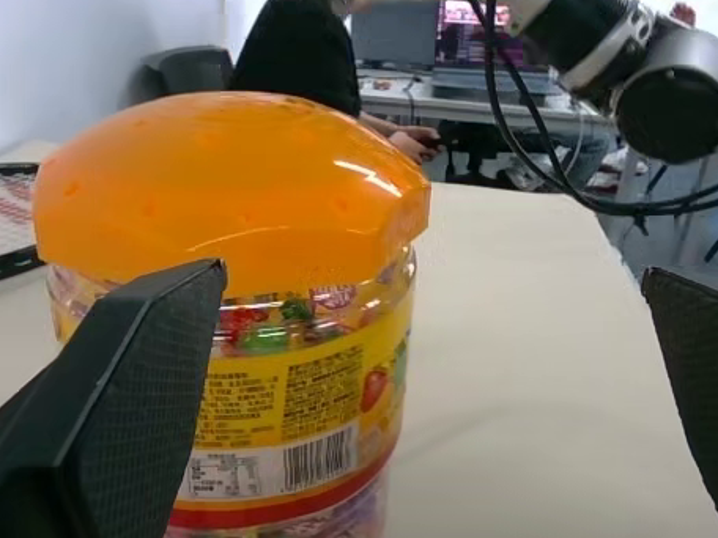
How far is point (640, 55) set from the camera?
347 mm

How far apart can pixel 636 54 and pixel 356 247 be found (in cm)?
26.3

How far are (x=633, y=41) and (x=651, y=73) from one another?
0.02m

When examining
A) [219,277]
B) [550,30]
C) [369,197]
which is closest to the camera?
[219,277]

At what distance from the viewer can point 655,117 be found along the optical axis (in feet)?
1.15

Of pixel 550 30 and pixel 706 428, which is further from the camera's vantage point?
pixel 550 30

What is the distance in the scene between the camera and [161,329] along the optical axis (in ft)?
0.25

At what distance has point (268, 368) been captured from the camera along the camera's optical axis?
186mm

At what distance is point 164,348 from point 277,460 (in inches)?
5.32

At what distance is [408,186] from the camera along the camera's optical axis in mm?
201

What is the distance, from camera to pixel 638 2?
0.35 metres

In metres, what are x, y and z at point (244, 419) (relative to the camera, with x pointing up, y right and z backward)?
(-0.045, -0.034, -0.192)

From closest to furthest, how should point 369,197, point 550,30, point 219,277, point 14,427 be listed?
point 14,427 < point 219,277 < point 369,197 < point 550,30

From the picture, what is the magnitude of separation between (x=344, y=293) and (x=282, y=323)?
0.02 m

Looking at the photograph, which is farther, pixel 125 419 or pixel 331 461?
pixel 331 461

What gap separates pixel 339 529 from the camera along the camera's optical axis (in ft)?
0.77

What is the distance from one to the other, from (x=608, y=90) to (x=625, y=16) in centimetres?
4.3

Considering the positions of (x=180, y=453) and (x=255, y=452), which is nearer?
(x=180, y=453)

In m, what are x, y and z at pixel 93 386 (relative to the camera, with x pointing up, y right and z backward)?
(-0.012, -0.027, -0.064)

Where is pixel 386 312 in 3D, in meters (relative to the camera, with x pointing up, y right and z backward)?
(-0.014, 0.009, -0.203)

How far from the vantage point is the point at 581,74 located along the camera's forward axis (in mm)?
365

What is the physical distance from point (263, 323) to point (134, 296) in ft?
0.33

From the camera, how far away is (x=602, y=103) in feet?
1.23
